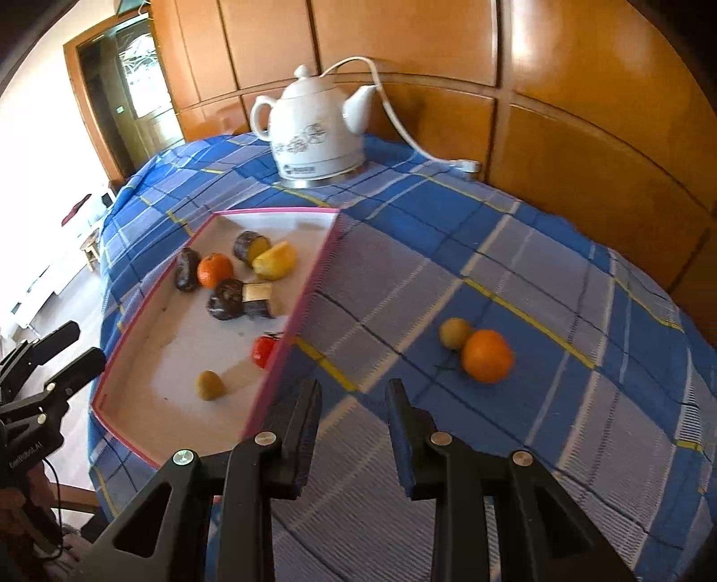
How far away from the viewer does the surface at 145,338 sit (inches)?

9.8in

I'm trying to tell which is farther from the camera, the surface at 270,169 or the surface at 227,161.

the surface at 227,161

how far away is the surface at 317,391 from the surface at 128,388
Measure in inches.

9.9in

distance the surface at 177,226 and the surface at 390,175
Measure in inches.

14.0in

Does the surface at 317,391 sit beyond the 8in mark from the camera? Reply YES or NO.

NO

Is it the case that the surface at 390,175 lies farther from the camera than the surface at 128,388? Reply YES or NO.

YES

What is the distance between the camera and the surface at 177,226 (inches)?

14.3in

